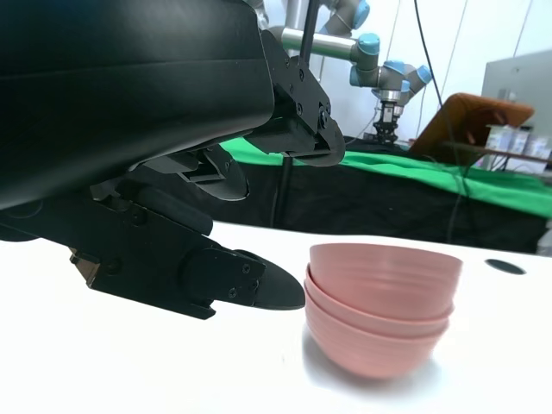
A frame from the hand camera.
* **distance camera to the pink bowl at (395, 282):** 9in
